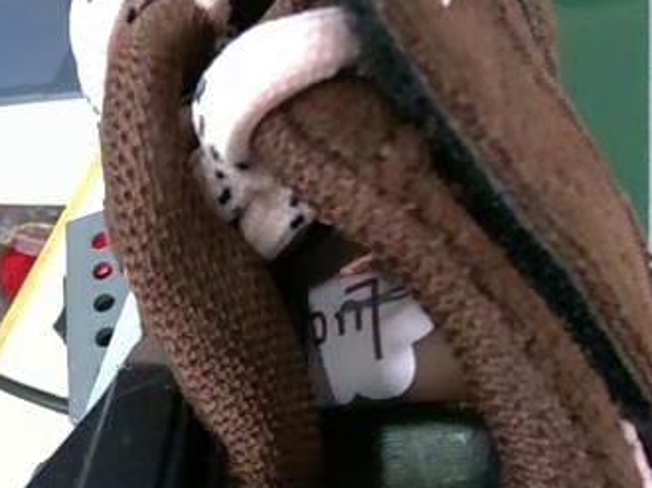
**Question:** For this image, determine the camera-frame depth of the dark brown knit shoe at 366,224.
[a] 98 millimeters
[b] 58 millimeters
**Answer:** [b]

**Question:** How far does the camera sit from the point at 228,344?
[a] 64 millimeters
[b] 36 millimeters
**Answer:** [a]

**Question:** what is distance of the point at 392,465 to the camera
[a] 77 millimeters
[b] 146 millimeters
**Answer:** [a]

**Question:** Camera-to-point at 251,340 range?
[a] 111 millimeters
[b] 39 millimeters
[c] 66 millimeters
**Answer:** [c]

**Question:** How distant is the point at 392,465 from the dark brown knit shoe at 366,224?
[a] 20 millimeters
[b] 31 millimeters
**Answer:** [b]

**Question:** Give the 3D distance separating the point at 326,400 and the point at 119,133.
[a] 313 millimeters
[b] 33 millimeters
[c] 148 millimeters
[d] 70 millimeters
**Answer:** [b]

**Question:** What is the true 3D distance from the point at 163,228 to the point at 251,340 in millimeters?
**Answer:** 12 millimeters

